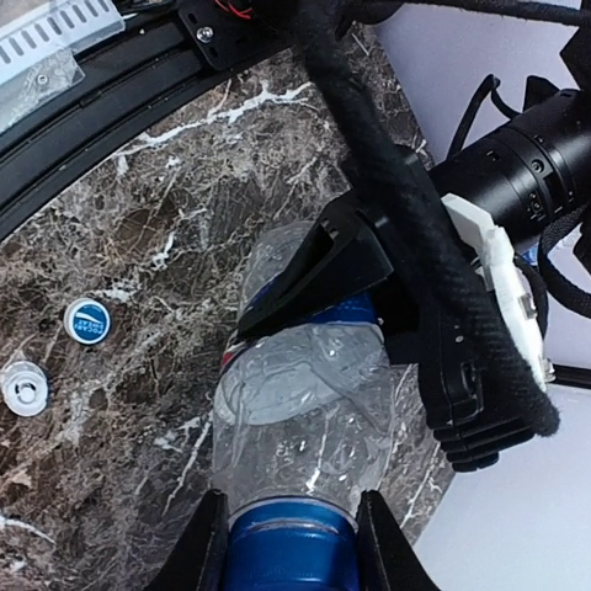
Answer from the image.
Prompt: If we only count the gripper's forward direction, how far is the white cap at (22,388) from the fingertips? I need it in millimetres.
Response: Approx. 113 millimetres

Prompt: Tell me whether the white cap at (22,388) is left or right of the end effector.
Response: Left

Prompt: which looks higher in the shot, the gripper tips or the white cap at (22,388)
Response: The white cap at (22,388)

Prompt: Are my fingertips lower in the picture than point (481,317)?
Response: Yes

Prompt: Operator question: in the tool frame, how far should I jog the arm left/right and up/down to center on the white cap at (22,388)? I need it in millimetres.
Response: Left: 169 millimetres, down: 61 millimetres

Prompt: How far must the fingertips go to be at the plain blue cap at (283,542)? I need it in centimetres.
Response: Approx. 1.5 centimetres

